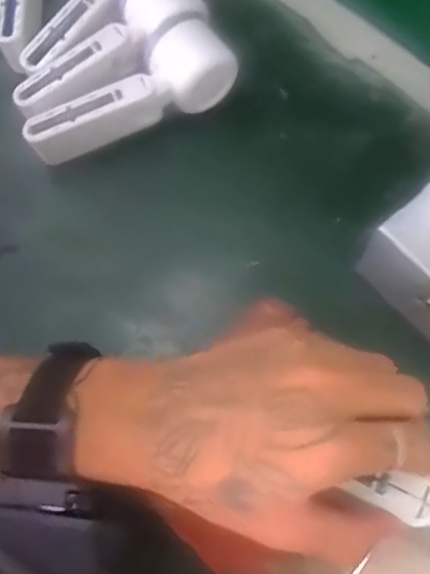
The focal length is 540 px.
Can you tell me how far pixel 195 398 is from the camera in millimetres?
244

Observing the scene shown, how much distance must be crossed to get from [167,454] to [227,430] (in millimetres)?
29

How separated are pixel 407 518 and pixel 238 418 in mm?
103

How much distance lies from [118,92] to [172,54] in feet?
0.162

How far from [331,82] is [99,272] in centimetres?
24.5

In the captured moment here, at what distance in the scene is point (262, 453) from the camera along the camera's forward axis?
0.223 meters

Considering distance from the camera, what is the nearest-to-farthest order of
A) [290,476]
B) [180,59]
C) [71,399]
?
[290,476]
[71,399]
[180,59]

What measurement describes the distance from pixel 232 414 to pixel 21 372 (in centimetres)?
10.7

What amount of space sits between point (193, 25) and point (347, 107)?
0.454 ft

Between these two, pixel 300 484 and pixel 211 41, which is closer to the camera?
pixel 300 484

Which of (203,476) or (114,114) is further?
(114,114)

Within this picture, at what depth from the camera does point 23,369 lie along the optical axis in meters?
0.266

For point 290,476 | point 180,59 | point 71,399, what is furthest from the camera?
point 180,59

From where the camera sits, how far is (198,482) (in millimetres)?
235

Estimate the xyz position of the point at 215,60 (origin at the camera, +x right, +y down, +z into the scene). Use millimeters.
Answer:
(1, -171, 399)

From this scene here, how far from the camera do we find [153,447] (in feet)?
0.782

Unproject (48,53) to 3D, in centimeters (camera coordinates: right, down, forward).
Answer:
(-12.9, -18.0, 40.9)

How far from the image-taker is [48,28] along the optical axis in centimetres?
41.1

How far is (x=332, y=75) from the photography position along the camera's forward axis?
43.4 cm

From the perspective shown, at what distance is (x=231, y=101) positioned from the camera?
16.85 inches

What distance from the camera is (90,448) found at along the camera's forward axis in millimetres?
242

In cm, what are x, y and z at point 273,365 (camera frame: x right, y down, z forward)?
(2.6, 3.4, 23.7)

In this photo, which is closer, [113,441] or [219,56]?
[113,441]
